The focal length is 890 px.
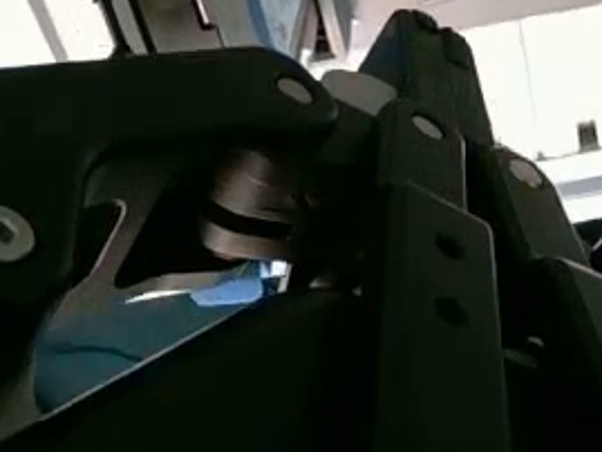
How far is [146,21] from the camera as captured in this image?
0.17m

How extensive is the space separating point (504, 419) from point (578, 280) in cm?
2.9

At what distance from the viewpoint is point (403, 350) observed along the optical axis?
0.08 metres

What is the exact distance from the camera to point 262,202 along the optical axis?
11.2 centimetres

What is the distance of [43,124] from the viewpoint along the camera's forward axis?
91 millimetres

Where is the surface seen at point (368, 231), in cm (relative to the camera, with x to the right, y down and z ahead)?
(0.8, 0.1, 10.0)

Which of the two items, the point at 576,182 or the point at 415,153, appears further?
the point at 576,182

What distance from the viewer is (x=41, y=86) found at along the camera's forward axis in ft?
0.31

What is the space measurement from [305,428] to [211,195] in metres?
0.04

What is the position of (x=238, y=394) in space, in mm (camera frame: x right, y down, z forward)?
(-5, 14, 77)

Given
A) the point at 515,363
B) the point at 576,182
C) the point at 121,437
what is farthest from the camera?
the point at 576,182

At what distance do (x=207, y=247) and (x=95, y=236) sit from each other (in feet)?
0.06

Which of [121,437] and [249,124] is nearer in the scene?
[121,437]

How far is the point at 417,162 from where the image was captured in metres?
0.11

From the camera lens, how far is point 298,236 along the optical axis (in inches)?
4.49

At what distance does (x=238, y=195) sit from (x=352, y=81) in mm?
36

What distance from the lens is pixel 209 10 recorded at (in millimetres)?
173

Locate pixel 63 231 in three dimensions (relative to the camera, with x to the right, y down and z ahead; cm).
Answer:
(-2.1, 0.0, 8.1)

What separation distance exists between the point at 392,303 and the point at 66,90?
42 mm

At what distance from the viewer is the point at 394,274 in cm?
8.7

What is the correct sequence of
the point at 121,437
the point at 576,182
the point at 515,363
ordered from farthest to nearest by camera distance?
the point at 576,182 → the point at 515,363 → the point at 121,437

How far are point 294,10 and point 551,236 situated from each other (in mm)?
159

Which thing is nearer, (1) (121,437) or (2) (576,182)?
(1) (121,437)
